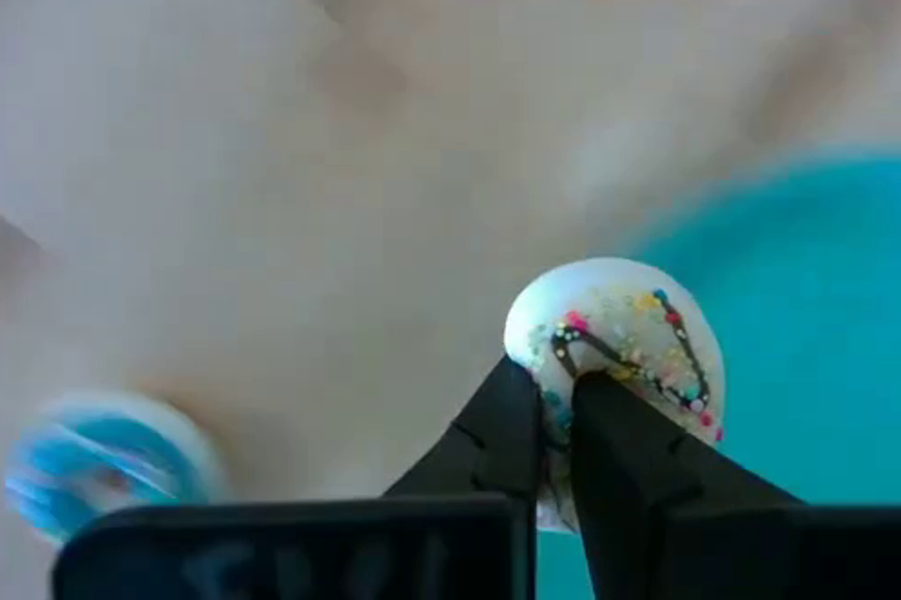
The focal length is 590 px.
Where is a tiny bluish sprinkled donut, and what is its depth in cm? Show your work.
Location: (113, 454)
Edges: (6, 484), (201, 432)
Size in the image = √((201 − 6)² + (484 − 432)²) = 202 px
Actual size ≈ 6.5 cm
Depth = focal length × actual size / size in the image = 590 × 6.5 / 202 = 19.0 cm
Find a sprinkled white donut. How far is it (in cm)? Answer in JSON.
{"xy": [604, 318], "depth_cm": 9.9}
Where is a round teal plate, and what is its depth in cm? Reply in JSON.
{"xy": [880, 267], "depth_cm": 18.2}
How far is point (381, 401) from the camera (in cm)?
18.8
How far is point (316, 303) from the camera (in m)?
0.180
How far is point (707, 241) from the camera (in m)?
0.176
